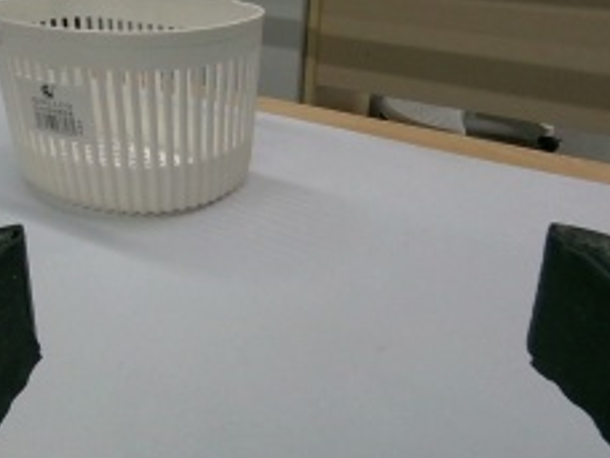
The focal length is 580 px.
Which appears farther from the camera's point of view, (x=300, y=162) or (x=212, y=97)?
(x=300, y=162)

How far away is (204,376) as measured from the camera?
0.704ft

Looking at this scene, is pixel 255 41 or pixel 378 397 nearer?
pixel 378 397

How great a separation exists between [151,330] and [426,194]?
0.197 m

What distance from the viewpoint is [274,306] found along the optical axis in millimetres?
254

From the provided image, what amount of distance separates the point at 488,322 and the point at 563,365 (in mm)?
168

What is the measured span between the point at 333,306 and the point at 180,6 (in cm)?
21.3

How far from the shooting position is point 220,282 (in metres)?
0.266

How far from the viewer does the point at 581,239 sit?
0.093 meters

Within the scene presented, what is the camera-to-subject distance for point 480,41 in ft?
4.477

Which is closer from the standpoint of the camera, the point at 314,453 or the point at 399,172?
the point at 314,453

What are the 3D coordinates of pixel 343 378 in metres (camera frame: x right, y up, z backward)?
(0.014, -0.055, -0.221)

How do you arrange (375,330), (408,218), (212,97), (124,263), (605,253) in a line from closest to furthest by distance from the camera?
(605,253)
(375,330)
(124,263)
(212,97)
(408,218)

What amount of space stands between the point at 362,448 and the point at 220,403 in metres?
0.050

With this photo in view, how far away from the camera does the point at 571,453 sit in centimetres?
20.3

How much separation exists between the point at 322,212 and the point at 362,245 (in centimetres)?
3.8

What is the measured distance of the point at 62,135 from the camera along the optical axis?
0.936 ft

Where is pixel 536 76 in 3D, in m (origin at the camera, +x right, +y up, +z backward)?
(0.512, 0.342, -1.362)

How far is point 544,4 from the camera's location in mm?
1279

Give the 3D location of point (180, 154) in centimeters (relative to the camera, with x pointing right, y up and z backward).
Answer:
(-6.5, 3.9, -29.8)

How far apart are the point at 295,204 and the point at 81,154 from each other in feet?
0.402

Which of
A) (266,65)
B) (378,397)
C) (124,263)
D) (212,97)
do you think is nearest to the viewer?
(378,397)

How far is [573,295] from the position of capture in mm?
92
